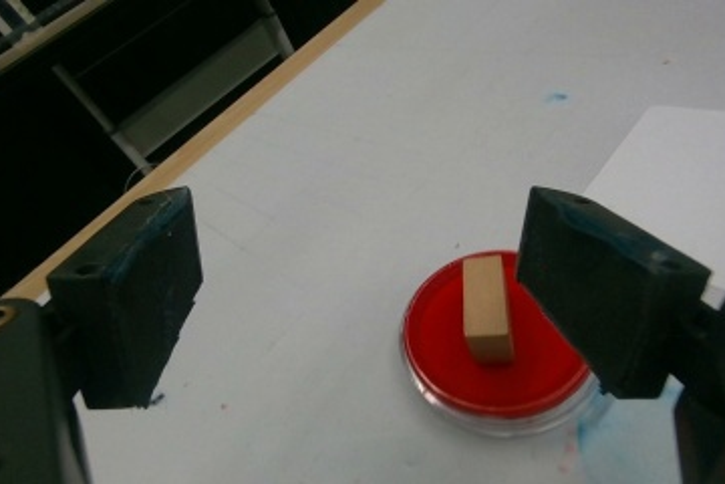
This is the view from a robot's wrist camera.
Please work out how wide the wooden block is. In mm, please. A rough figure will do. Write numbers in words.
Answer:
fifteen millimetres
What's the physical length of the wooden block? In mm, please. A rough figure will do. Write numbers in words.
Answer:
forty millimetres
